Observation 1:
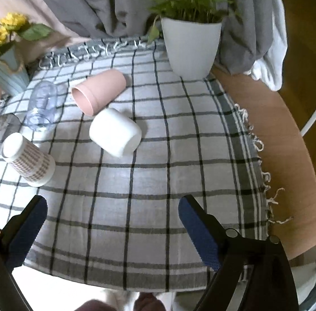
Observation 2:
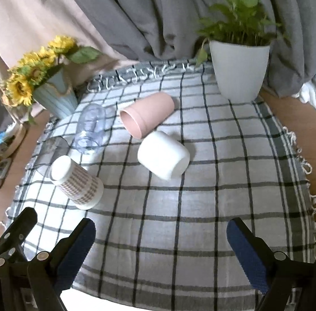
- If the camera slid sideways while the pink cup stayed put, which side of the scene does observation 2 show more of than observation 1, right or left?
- left
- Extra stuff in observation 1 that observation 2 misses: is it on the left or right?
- right
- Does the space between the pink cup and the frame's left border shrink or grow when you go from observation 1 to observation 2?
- grow
